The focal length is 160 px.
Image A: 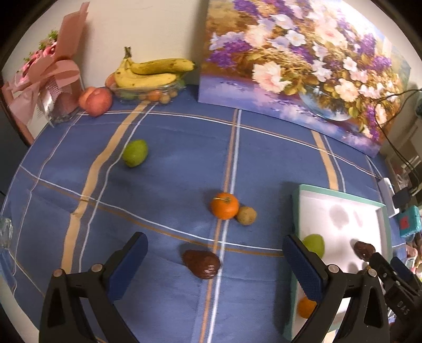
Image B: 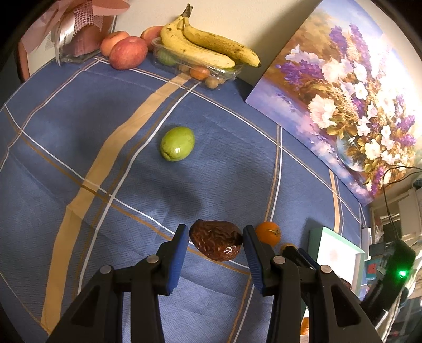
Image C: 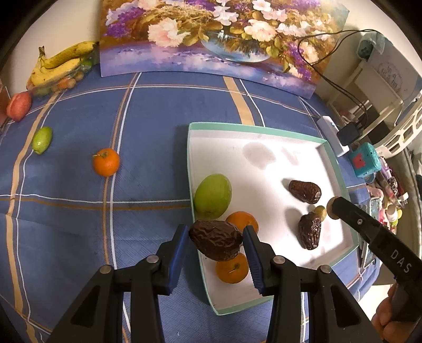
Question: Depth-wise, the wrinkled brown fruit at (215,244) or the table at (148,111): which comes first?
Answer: the wrinkled brown fruit

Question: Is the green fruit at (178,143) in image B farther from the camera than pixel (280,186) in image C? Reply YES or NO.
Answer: NO

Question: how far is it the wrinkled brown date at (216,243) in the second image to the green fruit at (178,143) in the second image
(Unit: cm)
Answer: 11.7 cm

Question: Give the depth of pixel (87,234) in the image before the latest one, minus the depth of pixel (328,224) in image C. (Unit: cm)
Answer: -10.4 cm

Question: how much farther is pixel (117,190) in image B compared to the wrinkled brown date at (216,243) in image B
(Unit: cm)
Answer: 4.1 cm

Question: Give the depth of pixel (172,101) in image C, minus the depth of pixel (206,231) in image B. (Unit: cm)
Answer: 12.6 cm

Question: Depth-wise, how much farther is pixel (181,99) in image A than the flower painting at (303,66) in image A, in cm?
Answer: 11.6 cm

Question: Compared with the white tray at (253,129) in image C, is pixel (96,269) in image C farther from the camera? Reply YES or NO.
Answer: NO

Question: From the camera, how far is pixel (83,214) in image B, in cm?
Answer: 13.0 cm

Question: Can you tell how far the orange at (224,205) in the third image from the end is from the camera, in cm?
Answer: 19.8 cm

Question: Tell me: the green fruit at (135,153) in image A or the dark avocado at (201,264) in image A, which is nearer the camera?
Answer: the dark avocado

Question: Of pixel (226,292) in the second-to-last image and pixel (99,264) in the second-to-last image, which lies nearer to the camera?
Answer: pixel (99,264) in the second-to-last image

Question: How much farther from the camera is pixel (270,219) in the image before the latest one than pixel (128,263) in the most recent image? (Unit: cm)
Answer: 7.5 cm

